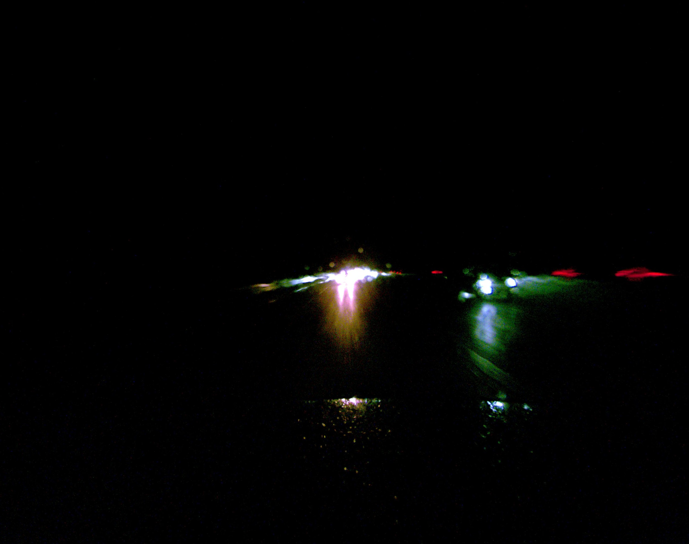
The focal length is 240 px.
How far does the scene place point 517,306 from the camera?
986 cm

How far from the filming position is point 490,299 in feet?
40.0

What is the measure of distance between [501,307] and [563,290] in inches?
342

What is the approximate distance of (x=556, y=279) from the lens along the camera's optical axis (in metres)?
16.8

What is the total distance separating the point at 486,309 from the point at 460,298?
141 inches

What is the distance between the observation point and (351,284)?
29.4m

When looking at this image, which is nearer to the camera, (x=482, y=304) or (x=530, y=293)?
(x=482, y=304)

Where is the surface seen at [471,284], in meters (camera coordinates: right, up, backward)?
(7.17, -0.55, -13.83)

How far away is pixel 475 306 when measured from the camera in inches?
404

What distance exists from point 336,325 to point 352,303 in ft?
16.1

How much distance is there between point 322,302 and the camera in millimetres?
13253

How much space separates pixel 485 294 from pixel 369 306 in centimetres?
765

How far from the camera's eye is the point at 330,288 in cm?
2346

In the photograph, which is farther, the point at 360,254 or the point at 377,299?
the point at 377,299

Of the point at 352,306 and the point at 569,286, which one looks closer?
the point at 352,306

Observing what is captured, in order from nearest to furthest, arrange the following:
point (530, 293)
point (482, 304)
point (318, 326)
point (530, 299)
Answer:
point (318, 326), point (482, 304), point (530, 299), point (530, 293)

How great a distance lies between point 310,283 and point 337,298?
18.5 m

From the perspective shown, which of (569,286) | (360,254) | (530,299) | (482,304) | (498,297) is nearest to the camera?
(360,254)

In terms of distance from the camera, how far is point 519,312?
8638 millimetres

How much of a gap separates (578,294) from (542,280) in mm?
5174

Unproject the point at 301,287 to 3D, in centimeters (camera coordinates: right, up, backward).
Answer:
(-469, -133, -2565)

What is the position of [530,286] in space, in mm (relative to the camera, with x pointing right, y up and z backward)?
(14266, -910, -18634)

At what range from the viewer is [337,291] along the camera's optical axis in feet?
67.2
